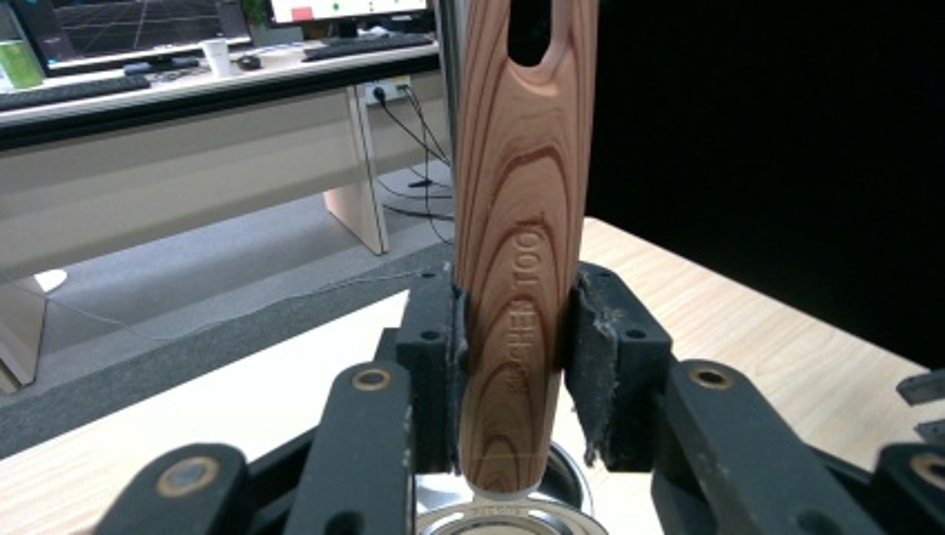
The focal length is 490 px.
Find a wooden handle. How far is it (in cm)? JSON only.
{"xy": [527, 108], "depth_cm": 8.0}
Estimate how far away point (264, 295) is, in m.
1.813
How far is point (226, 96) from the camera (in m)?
1.020
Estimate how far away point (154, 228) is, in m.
1.498
